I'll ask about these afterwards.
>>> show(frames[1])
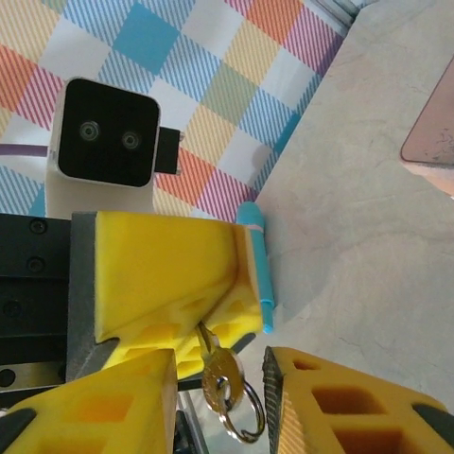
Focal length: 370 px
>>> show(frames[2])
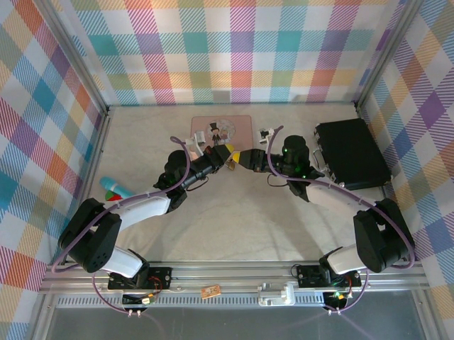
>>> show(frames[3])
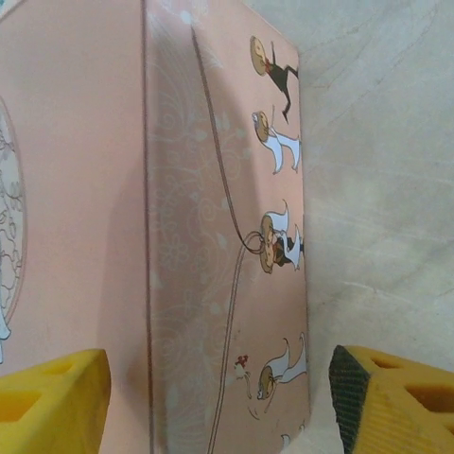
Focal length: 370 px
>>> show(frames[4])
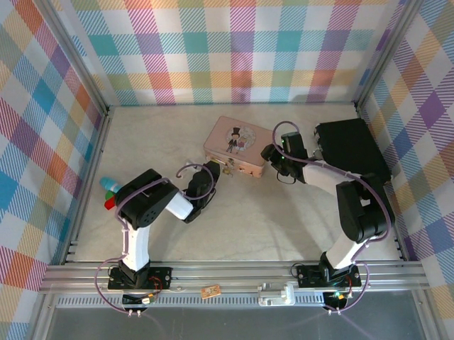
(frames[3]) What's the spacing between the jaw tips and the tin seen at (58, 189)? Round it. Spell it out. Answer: Seven centimetres.
